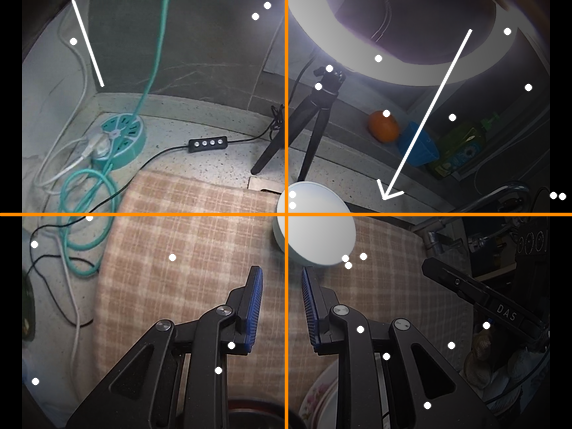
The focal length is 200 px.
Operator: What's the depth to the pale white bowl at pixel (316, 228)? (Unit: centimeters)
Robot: 23.2 centimeters
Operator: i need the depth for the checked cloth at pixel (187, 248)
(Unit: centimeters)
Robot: 22.5 centimeters
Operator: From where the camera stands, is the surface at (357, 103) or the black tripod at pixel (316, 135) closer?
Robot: the black tripod at pixel (316, 135)
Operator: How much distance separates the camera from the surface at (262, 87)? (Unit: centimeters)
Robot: 31.6 centimeters
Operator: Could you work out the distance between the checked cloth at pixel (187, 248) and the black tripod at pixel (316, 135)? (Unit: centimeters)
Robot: 22.6 centimeters
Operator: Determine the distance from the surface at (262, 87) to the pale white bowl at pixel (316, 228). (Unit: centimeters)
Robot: 27.8 centimeters
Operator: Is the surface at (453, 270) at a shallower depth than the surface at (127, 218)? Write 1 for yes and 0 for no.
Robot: 1
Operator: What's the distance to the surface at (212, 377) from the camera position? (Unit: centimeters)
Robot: 4.4 centimeters
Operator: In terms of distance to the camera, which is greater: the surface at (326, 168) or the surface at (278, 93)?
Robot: the surface at (326, 168)
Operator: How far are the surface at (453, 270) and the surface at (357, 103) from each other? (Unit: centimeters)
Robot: 42.4 centimeters
